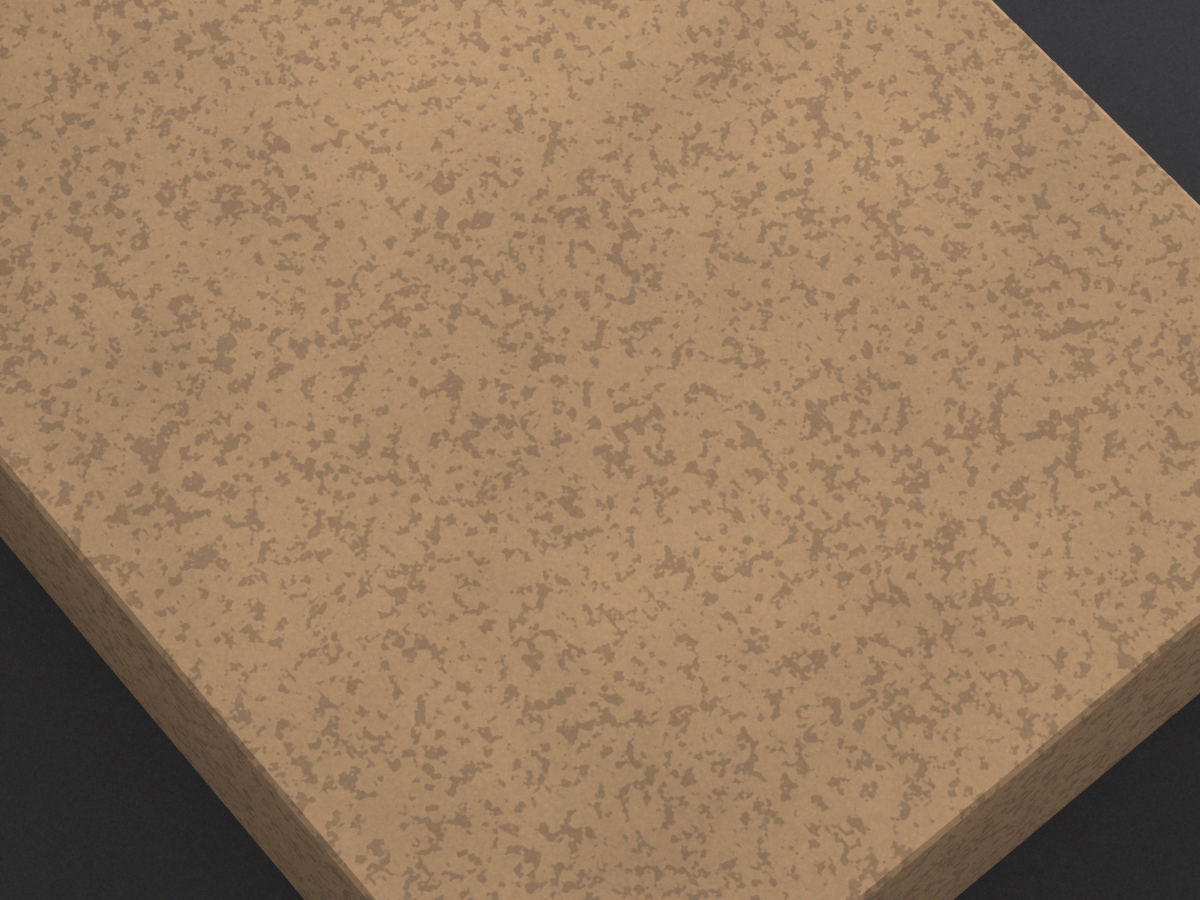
**Question:** How far away from the viewer does point [1111, 698] sit? Give it in centimeters. Use a full sentence.
**Answer:** Point [1111, 698] lies at roughly 52.7 centimeters from the camera.

**Question:** What's the depth of point [998, 777] in this frame? Give it in centimeters. Use a full sentence.
**Answer:** The camera is separated from point [998, 777] by 51.9 centimeters.

**Question:** Distance from point [998, 777] to point [1111, 698]? Give it in centimeters. Use a full sentence.
**Answer:** Going straight from point [1111, 698] to point [998, 777] covers 2.2 centimeters.

**Question:** depth of point [793, 462]
Give it in centimeters. Use a full sentence.
**Answer:** Point [793, 462] sits 53.8 centimeters from the camera.

**Question:** From this vantage point, how far off is point [1091, 143]? Give it in centimeters. Use a full sentence.
**Answer:** Along the camera's viewing axis, point [1091, 143] is 55.9 centimeters out.

**Question:** I need the actual distance from point [793, 462] to point [593, 731], not the on-screen one. Give it in centimeters. Use a full sentence.
**Answer:** A string stretched from point [793, 462] to point [593, 731] would measure 5.1 centimeters.

**Question:** Compute the depth of point [327, 44] in camera coordinates. Give it in centimeters. Use a full sentence.
**Answer:** The camera is separated from point [327, 44] by 56.5 centimeters.

**Question:** Roughly how far is point [327, 44] from point [1091, 143] in the actual scene? Give it in centimeters. Use a full sentence.
**Answer:** The vector from point [327, 44] to point [1091, 143] has a length of 11.8 centimeters.

